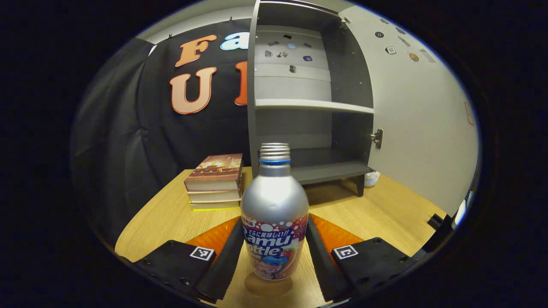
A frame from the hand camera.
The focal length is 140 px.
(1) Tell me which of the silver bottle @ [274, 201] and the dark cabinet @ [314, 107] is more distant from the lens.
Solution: The dark cabinet lies farther out.
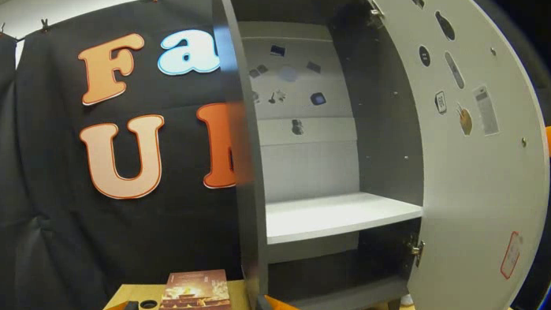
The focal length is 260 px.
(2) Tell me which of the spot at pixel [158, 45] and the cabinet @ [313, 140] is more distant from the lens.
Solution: The spot at pixel [158, 45] lies farther out.
